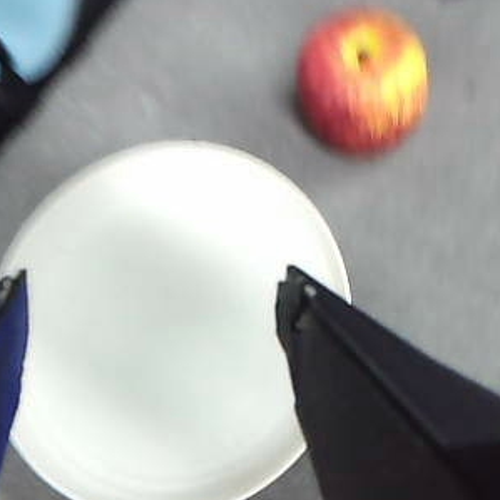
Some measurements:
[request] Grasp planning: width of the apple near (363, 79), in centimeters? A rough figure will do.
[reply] 7 cm
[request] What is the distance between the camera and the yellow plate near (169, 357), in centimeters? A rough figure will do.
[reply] 42 cm
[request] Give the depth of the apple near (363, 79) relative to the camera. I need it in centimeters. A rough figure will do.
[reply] 40 cm
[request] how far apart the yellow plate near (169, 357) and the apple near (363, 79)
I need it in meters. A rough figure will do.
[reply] 0.18 m
